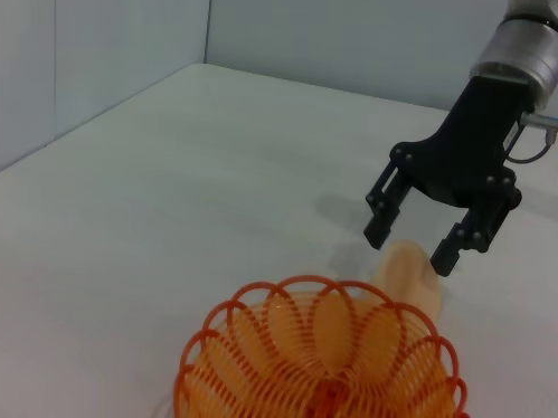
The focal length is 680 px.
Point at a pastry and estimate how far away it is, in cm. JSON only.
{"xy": [405, 275], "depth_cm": 51.1}
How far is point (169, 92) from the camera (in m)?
0.92
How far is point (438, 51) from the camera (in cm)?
96.0
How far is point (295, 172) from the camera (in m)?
0.72
